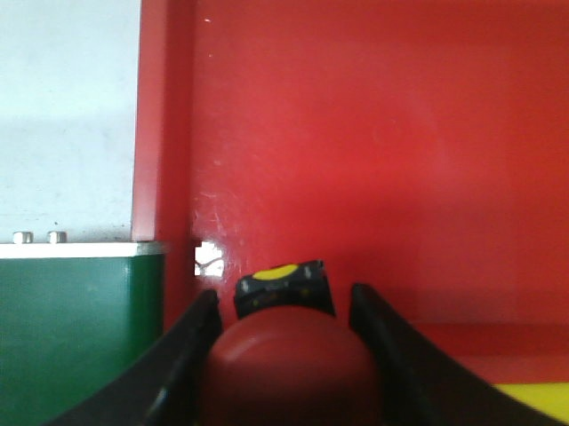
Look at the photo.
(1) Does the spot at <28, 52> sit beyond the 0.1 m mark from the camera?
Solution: Yes
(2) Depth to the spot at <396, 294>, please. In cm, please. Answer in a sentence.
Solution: The camera is separated from the spot at <396, 294> by 24.9 cm.
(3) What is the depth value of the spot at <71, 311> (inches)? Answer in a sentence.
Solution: From the viewpoint of this photo, the spot at <71, 311> is 6.8 in away.
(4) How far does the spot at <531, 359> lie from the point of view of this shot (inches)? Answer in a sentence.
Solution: The depth of the spot at <531, 359> is 8.6 in.
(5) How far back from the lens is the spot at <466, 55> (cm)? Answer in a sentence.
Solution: The z-distance from the camera to the spot at <466, 55> is 26.8 cm.
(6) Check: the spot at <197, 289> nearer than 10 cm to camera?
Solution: No
